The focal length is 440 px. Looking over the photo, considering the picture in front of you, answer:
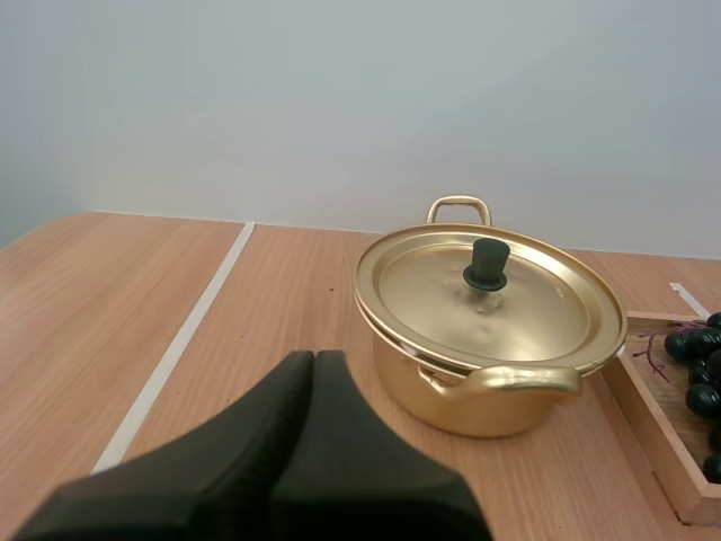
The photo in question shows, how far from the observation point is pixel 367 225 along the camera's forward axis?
501mm

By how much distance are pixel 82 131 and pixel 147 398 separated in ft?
1.079

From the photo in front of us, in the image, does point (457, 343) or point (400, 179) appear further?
point (400, 179)

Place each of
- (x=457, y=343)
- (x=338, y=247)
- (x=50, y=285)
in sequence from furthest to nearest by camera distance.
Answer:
(x=338, y=247), (x=50, y=285), (x=457, y=343)

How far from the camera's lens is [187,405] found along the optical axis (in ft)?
0.926

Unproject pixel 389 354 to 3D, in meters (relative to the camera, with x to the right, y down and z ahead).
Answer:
(0.013, 0.052, 0.266)

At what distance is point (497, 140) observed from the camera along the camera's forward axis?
44.0 cm

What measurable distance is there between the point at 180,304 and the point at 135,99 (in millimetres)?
225

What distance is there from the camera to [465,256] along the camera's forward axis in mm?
320

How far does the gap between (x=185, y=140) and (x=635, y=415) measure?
468 mm

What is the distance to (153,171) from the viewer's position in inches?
18.89

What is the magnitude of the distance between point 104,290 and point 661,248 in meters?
0.579

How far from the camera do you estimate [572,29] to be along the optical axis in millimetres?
382

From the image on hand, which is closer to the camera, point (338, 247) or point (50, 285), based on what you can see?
point (50, 285)

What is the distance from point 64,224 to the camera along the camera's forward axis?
1.570 ft

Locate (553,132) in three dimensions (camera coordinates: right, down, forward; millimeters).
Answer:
(184, -136, 433)

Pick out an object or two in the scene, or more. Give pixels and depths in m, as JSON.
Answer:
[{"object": "pot", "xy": [484, 378], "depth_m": 0.209}, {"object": "little black knob", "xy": [487, 263], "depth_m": 0.273}]

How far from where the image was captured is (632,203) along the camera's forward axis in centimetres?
46.7
